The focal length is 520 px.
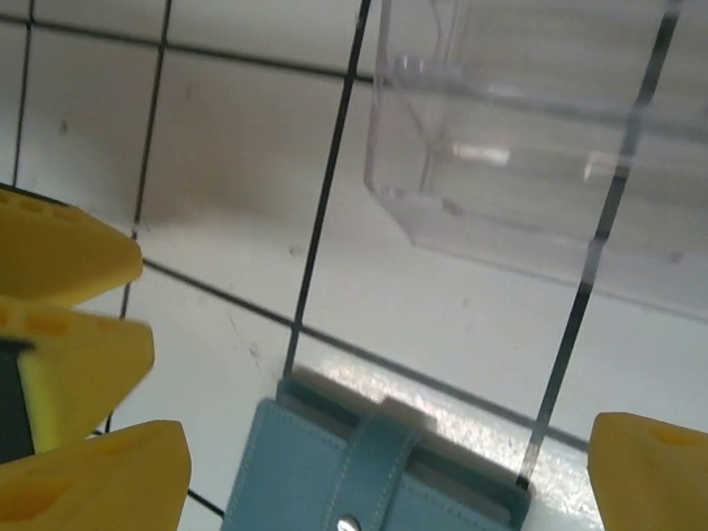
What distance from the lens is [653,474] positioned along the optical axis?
0.231 feet

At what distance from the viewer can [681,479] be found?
0.06 meters

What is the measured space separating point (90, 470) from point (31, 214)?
14.1 cm

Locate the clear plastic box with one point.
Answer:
(573, 132)

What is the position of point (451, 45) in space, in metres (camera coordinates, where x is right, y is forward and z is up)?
(0.033, 0.171, 0.075)

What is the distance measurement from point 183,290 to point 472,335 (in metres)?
0.14

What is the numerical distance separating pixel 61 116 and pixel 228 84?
0.369 ft

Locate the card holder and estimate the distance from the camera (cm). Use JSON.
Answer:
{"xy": [376, 496], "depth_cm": 17.6}

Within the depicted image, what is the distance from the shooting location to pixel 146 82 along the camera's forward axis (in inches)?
9.45

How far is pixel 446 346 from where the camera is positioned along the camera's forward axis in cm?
18.2

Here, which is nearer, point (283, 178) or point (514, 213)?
point (514, 213)

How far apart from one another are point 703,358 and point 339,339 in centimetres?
12.2

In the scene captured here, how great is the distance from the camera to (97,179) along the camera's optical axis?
26.2 centimetres

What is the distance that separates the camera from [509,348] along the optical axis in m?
0.17

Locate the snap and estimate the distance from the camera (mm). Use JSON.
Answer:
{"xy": [339, 530], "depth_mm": 183}

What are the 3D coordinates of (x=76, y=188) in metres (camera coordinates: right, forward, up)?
(-0.144, 0.271, 0.040)

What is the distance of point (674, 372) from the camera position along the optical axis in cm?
14.9

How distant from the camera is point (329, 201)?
200 mm

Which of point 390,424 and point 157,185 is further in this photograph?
point 157,185

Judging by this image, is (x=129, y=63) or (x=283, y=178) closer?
(x=283, y=178)
